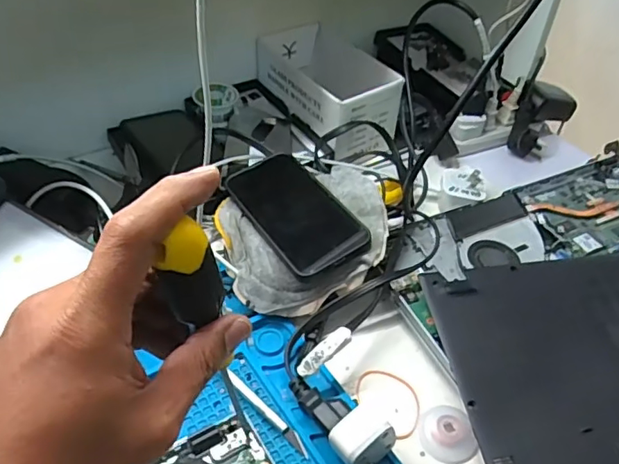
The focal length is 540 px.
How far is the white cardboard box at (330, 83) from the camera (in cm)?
65.7
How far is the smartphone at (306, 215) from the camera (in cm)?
48.5
